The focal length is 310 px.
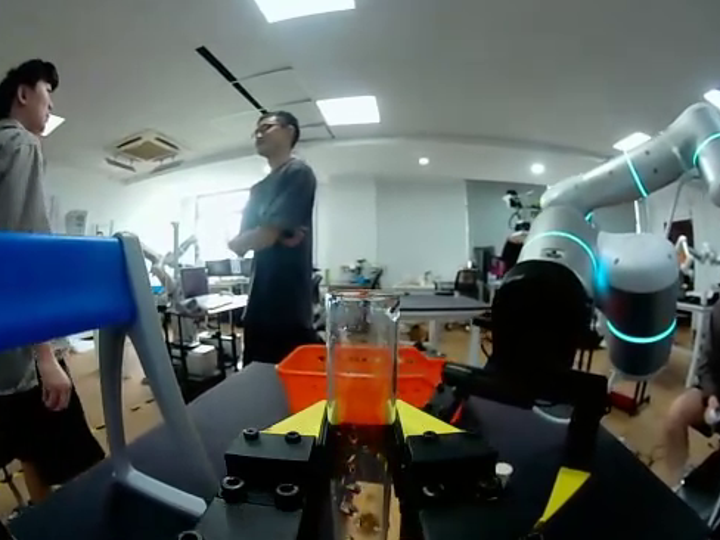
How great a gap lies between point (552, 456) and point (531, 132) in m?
3.936

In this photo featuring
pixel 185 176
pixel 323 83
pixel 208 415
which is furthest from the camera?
pixel 185 176

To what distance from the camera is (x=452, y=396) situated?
8.37 inches

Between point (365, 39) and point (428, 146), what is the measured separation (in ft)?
6.980

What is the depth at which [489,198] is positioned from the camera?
5.152 metres

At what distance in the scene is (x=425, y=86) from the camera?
2.519 meters

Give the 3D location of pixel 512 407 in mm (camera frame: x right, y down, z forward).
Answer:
(266, 236, 460)

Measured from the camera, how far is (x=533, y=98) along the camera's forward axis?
7.921 feet

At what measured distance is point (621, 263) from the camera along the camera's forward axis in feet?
0.795

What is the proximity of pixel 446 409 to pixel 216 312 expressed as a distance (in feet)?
6.084

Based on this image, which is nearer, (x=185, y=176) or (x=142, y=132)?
(x=142, y=132)

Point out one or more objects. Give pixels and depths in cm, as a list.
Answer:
- upright test tube (363,403): 8.5 cm

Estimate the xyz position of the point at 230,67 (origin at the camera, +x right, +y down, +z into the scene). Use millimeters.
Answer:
(-1051, -1688, 2026)

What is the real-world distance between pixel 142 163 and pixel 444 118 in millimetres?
4156

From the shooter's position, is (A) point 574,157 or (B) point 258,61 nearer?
(B) point 258,61

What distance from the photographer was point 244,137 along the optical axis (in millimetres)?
3532

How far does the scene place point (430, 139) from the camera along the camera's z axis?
3.638 m

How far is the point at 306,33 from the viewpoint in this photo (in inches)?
68.96
